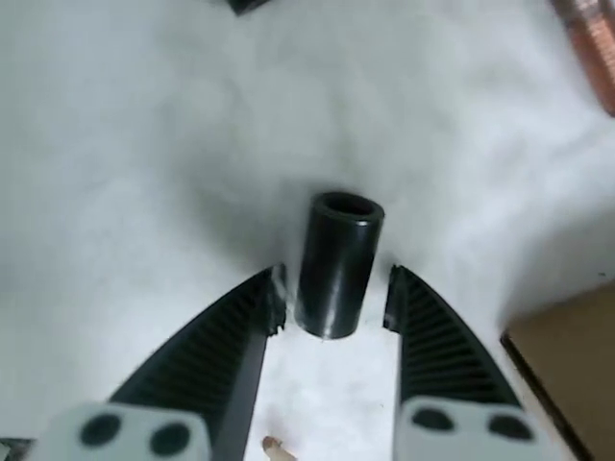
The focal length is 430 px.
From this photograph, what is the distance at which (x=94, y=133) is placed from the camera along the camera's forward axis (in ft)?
0.398

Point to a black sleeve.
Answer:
(337, 262)

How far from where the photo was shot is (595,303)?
0.465 feet

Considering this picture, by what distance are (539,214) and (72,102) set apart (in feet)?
0.461

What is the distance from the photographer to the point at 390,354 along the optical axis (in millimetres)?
158

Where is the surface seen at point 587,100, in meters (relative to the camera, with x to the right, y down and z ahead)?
(0.077, -0.037, 0.123)

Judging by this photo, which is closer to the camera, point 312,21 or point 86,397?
point 312,21

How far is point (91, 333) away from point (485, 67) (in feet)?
0.494

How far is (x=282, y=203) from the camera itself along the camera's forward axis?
0.134m

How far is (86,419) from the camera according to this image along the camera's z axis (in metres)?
0.074

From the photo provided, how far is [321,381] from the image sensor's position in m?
0.163

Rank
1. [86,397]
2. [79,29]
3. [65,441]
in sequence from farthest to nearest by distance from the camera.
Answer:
1. [86,397]
2. [79,29]
3. [65,441]

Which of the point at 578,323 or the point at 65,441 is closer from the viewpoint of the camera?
the point at 65,441

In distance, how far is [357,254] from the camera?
0.123 m

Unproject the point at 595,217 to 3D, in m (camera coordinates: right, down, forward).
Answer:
(0.088, -0.004, 0.138)

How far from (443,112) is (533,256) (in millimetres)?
57

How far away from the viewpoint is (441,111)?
0.124m

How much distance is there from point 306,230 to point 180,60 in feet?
0.199
